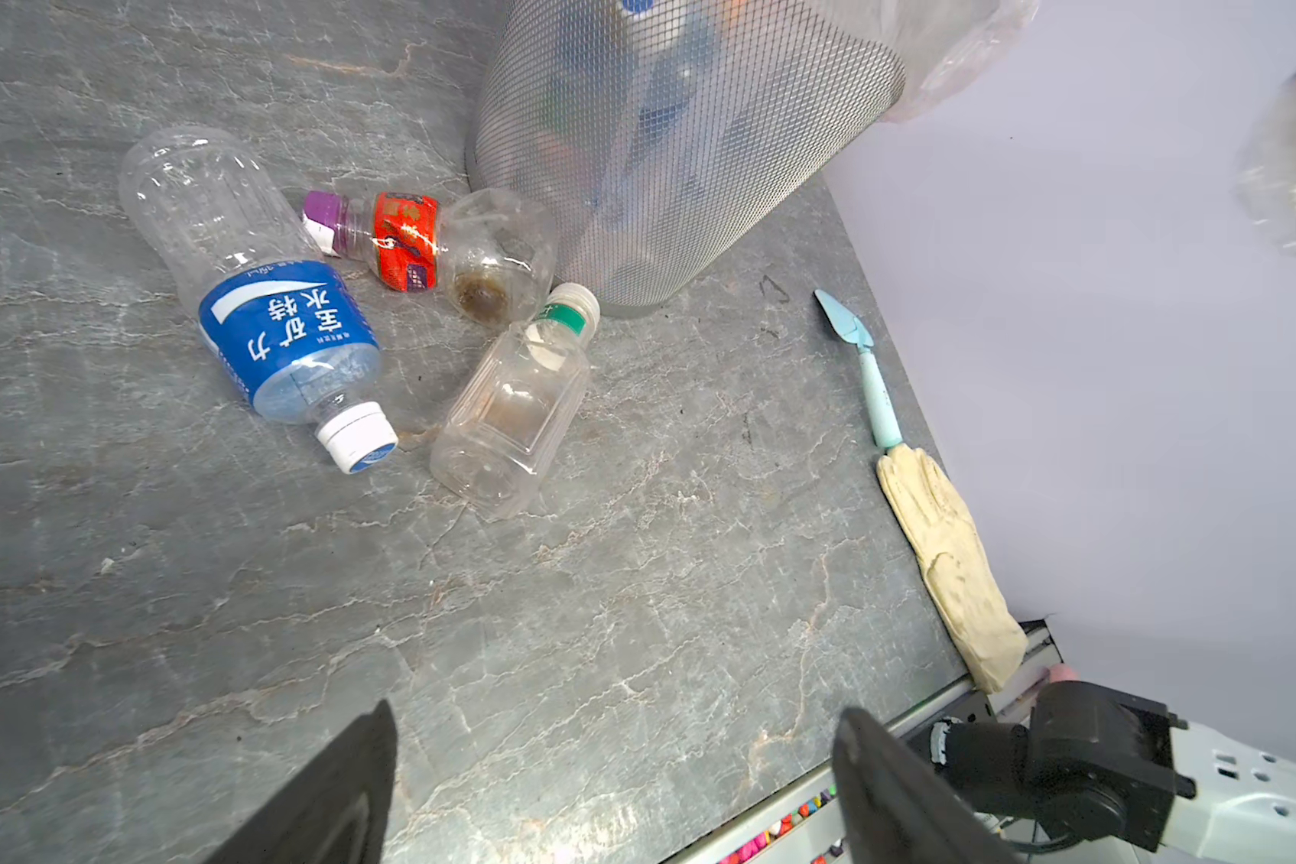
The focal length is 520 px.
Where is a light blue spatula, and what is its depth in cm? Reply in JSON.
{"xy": [849, 329], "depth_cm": 59.4}
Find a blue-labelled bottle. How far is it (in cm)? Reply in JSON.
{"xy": [288, 335], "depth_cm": 23.0}
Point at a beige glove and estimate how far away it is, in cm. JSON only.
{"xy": [936, 520], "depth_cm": 56.8}
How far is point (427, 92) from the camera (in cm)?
41.2
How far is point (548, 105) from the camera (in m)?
0.31
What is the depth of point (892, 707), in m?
0.44
